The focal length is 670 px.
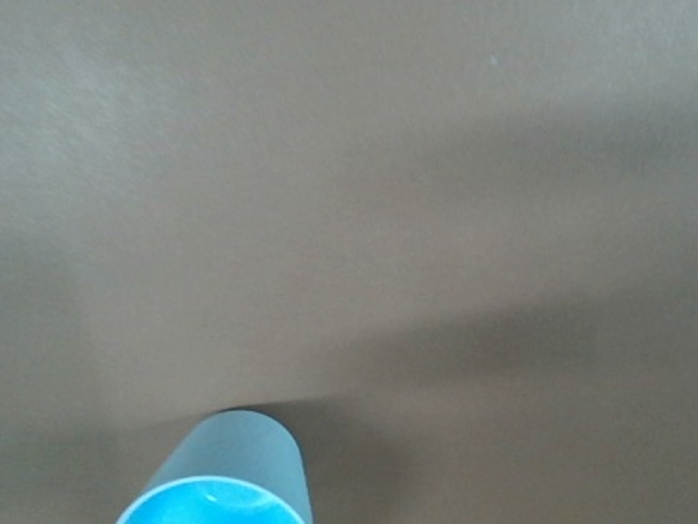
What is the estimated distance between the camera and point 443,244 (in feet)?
0.984

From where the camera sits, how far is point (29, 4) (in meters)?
0.279

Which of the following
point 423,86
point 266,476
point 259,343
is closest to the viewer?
point 266,476

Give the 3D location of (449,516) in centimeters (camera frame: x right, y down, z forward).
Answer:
(5.1, 13.0, 32.7)

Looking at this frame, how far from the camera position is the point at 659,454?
32.2 centimetres

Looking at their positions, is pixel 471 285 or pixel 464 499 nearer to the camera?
pixel 471 285

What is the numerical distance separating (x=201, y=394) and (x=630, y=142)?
0.227m

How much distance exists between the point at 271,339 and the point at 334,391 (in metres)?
0.039

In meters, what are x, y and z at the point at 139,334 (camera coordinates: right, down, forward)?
(-0.096, 0.034, 0.306)

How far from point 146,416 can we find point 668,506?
0.269 metres

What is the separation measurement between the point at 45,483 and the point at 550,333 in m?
0.254

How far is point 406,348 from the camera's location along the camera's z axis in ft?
1.014

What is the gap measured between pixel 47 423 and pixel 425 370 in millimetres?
181

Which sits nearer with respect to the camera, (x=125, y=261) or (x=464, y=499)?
(x=125, y=261)

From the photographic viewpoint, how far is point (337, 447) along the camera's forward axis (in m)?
0.318

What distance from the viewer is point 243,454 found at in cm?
25.5

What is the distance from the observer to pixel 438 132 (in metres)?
0.291

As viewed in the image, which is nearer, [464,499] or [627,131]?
[627,131]

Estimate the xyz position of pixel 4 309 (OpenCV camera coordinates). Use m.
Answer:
(-0.154, 0.022, 0.302)

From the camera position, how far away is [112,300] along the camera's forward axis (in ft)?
0.992

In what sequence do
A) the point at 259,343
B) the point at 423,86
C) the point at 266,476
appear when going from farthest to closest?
the point at 259,343
the point at 423,86
the point at 266,476

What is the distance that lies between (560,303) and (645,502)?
0.396 feet

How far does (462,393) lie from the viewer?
31.4 cm
